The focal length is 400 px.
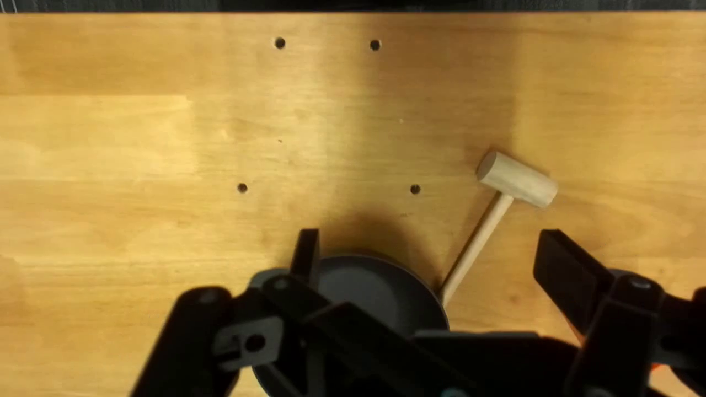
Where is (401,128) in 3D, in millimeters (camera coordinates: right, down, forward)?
(42, -63, 359)

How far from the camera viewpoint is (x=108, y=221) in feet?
1.260

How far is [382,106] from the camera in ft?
1.162

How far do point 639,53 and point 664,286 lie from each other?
0.224 metres

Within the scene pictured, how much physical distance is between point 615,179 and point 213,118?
367 mm

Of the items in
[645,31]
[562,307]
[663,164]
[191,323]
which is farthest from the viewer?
[663,164]

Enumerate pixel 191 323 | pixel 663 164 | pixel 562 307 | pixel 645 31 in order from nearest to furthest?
pixel 191 323 → pixel 562 307 → pixel 645 31 → pixel 663 164

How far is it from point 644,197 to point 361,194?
0.853ft

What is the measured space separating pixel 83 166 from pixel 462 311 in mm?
385

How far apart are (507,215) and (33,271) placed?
46.2 centimetres

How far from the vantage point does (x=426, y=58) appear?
1.129 feet

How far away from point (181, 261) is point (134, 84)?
168mm

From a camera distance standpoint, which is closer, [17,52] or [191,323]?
[191,323]

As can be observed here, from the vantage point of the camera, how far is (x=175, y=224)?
1.259ft

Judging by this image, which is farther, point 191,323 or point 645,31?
point 645,31

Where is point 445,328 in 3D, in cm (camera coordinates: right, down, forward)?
(7.6, 10.7, 33.8)

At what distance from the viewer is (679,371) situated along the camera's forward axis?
0.115 meters

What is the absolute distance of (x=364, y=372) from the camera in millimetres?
79

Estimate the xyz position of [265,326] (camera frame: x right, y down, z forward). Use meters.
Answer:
(-0.025, 0.035, 0.112)

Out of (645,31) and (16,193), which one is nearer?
(645,31)

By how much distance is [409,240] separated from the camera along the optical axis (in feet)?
1.265

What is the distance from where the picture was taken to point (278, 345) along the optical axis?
0.379ft

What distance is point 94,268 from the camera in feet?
1.302
